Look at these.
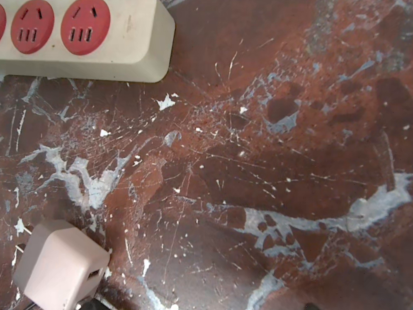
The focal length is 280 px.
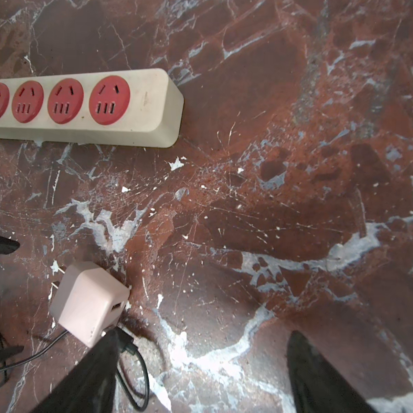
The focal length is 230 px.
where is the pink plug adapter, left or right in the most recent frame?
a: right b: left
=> b
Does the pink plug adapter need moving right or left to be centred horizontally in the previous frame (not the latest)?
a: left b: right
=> b
